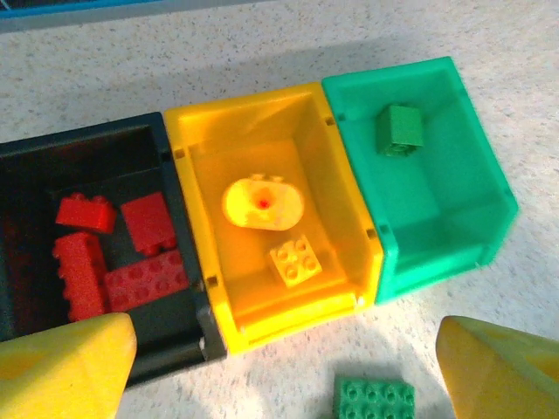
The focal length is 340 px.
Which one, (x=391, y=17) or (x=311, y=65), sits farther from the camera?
(x=391, y=17)

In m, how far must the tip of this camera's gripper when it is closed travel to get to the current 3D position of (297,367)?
0.22

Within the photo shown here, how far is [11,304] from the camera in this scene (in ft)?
0.66

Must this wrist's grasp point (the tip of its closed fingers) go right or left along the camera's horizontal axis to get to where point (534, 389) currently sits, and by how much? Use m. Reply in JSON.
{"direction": "right", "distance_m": 0.043}

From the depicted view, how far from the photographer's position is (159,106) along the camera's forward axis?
320mm

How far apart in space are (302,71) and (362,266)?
213mm

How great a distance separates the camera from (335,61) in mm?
360

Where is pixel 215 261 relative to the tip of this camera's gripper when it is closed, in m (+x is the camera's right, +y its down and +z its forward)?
(-0.043, 0.000, 0.126)

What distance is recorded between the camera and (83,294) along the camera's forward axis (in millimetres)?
245

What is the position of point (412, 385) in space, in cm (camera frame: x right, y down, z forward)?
(11.8, 15.6, 29.8)

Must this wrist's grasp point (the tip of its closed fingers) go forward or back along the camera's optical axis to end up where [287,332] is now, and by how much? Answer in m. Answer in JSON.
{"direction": "forward", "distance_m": 0.165}

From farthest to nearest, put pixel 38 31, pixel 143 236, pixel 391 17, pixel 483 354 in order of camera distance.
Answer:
1. pixel 391 17
2. pixel 38 31
3. pixel 143 236
4. pixel 483 354

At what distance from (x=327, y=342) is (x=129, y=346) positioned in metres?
0.23

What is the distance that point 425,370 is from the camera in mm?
303

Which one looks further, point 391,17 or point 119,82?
point 391,17

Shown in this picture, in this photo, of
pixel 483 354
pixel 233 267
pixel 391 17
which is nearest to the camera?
pixel 483 354

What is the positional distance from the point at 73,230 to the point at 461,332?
0.938 feet

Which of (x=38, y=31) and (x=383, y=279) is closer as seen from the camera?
(x=383, y=279)

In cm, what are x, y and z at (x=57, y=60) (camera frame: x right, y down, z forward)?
(-20.8, -13.9, 31.5)

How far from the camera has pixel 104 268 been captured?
270 mm

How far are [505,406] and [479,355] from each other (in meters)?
0.01

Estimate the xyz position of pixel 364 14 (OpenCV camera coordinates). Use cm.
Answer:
(9.6, -21.9, 37.9)

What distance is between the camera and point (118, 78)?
1.051 feet

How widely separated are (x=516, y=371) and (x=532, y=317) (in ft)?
1.13

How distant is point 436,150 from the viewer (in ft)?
1.04

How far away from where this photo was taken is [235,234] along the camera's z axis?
0.983 feet

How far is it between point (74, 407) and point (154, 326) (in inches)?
8.73
